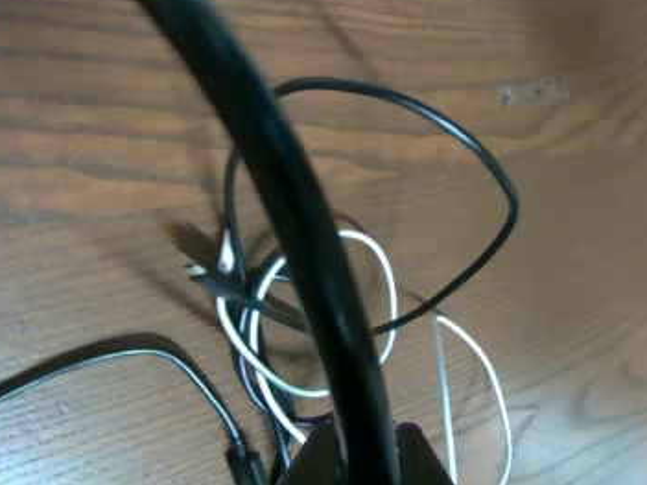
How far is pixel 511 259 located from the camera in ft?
1.32

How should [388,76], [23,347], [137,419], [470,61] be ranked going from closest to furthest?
1. [23,347]
2. [137,419]
3. [388,76]
4. [470,61]

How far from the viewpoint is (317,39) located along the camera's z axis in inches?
11.95

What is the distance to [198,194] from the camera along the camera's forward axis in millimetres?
268

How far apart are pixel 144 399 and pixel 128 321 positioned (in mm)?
34

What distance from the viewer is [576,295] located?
450 mm

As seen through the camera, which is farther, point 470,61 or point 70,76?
point 470,61

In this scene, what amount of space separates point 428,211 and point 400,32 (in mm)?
103

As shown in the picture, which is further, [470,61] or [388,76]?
[470,61]

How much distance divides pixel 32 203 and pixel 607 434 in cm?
46.4

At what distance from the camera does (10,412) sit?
228 mm

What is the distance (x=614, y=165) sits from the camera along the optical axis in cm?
47.9

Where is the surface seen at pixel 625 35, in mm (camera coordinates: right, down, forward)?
(255, -174, 486)

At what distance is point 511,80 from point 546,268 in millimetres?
136

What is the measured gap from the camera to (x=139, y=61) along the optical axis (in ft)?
0.83

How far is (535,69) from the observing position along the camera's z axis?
1.350ft

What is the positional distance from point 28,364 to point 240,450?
10.1 cm

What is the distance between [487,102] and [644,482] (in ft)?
1.29

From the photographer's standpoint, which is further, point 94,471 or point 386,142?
point 386,142

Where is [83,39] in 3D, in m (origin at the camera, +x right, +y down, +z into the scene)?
(-0.093, -0.079, 0.240)

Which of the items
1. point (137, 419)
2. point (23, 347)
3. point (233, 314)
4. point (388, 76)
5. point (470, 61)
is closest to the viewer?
point (23, 347)

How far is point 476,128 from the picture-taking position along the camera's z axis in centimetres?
37.6

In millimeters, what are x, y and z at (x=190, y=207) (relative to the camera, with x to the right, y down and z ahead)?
(-57, -15, 267)
